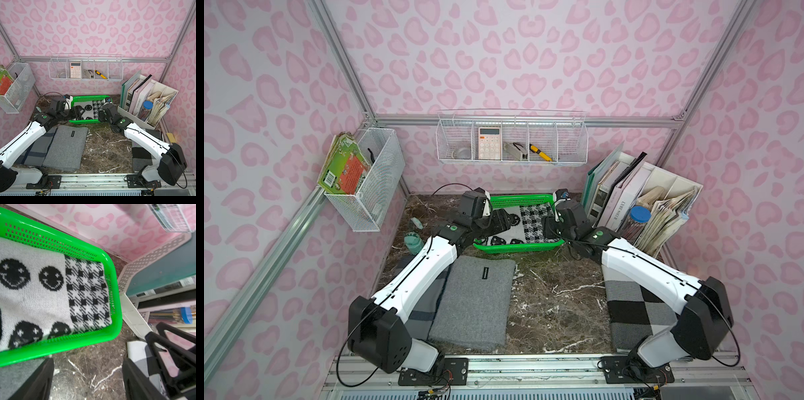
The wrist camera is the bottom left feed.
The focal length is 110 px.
Question: In the approach direction, what's the distance between the fingertips and the scarf near <36, 295>? I need it in cm. Leave out the unit.
Answer: 17.3

Question: The gripper must shift which way to line up with the scarf near <36, 295>, left or right?
Answer: left

